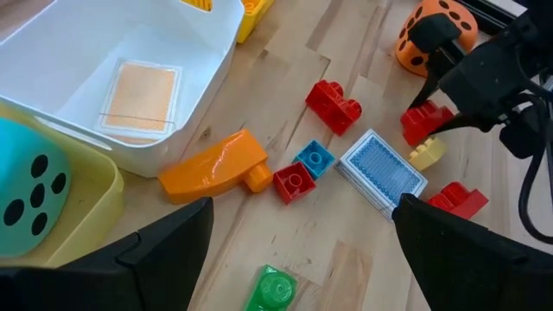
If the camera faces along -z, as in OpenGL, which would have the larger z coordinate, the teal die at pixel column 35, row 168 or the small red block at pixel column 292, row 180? the teal die
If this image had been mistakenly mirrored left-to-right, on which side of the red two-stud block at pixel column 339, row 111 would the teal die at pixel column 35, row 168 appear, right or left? right
